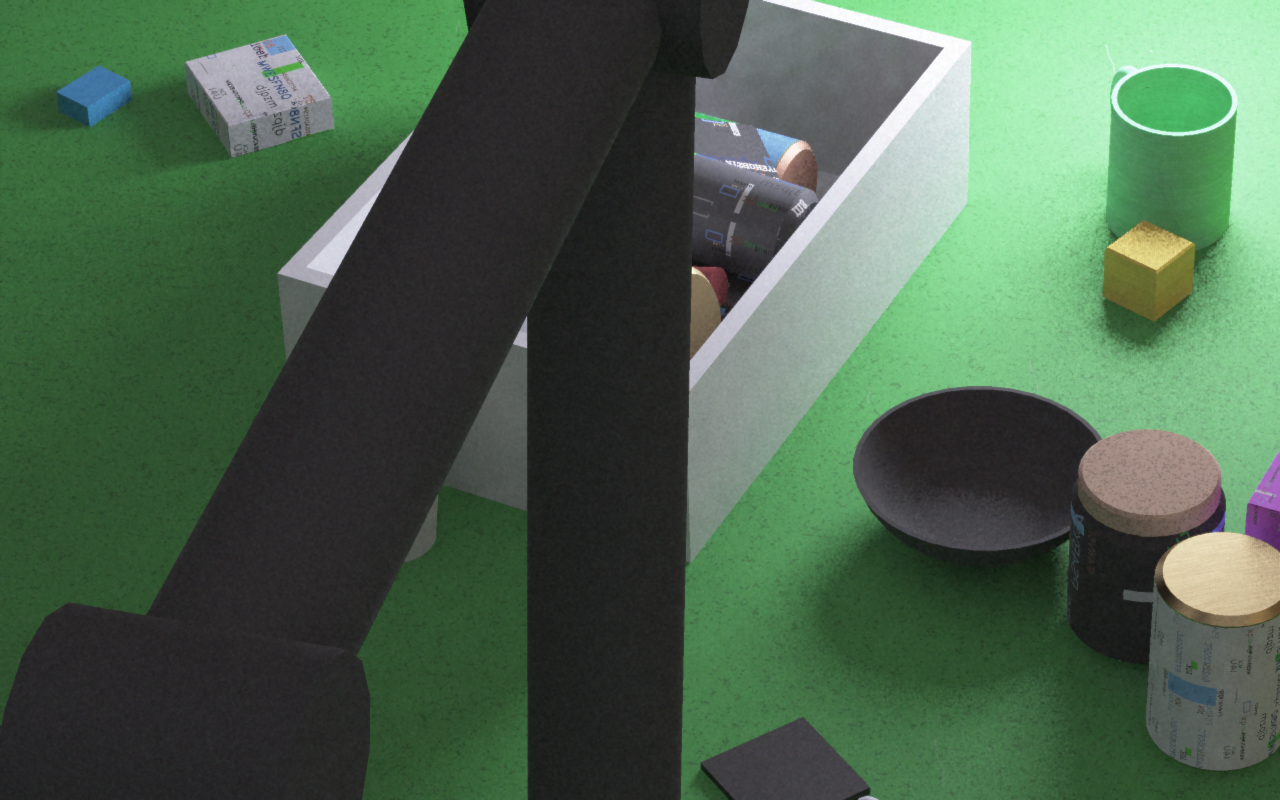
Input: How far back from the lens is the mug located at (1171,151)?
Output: 2.58 m.
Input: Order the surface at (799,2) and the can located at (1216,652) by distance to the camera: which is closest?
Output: The can located at (1216,652).
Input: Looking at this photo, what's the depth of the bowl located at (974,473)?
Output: 2.46 m.
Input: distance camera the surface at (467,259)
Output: 1.54 m.
